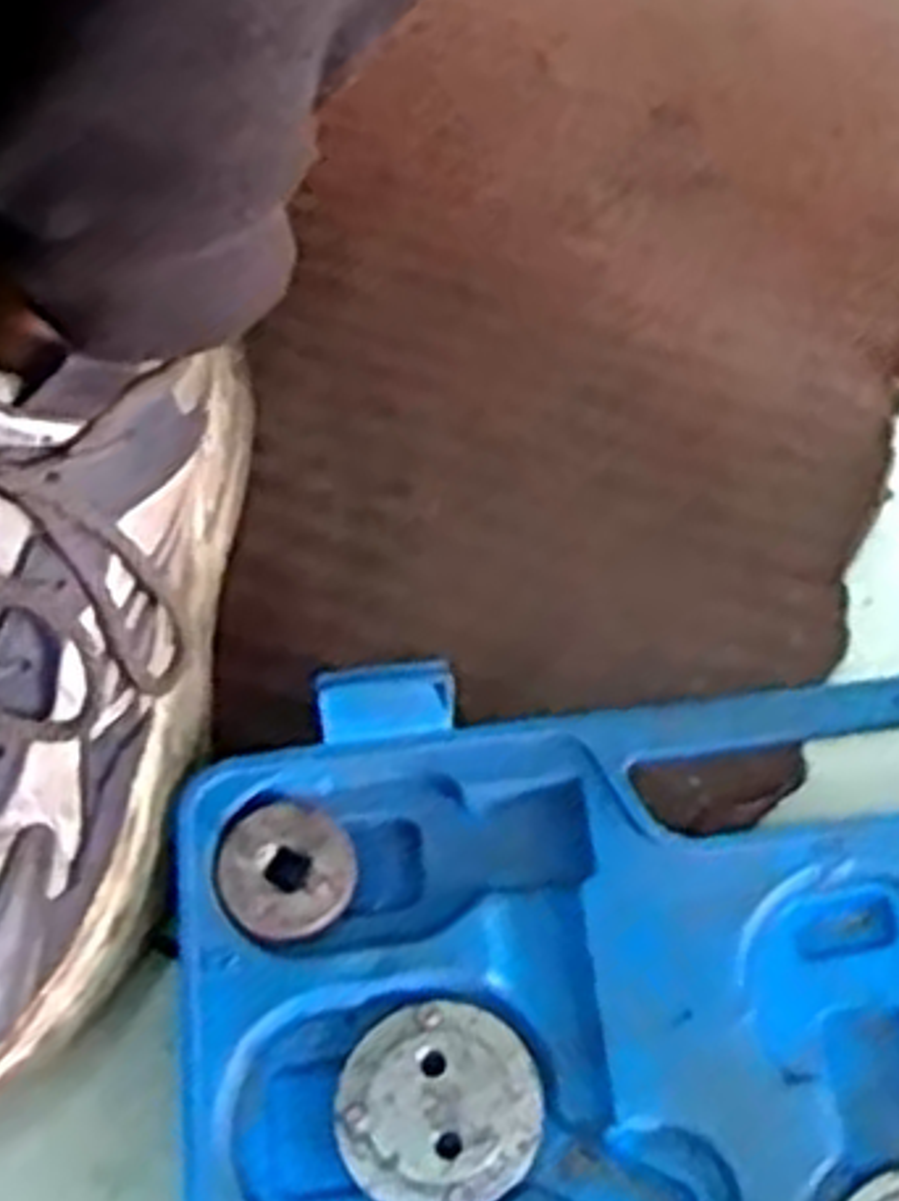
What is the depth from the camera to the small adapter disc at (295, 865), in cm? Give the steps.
Opposite edges: (285, 800), (285, 948)
True size across the line of sight ~ 4.0 cm
Size in the image = 948 - 800 = 148 px
Focal length ~ 1600 px
Distance = focal length * true size / size in the image = 1600 * 4.0 / 148 = 43.2 cm
